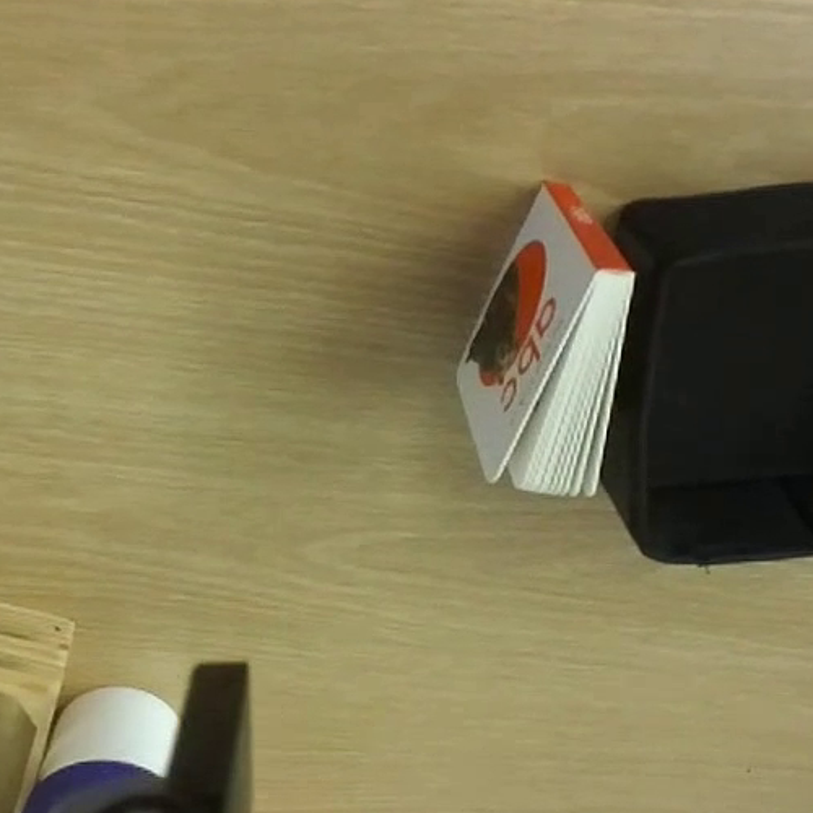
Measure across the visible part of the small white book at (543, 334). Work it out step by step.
Actual size: about 11.9 cm
Edge pixels: (517, 486), (569, 188)
Apparent size = sqrt((569 - 517)^2 + (486 - 188)^2) = 303 px
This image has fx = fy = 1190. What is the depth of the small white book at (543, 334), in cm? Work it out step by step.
Depth = focal length * actual size / apparent size = 1190 * 11.9 / 303 = 46.7 cm
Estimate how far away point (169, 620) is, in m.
0.599
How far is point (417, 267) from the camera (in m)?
0.500
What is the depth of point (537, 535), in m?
0.579
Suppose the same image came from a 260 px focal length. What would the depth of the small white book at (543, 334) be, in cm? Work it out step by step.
Depth = focal length * actual size / apparent size = 260 * 11.9 / 303 = 10.2 cm
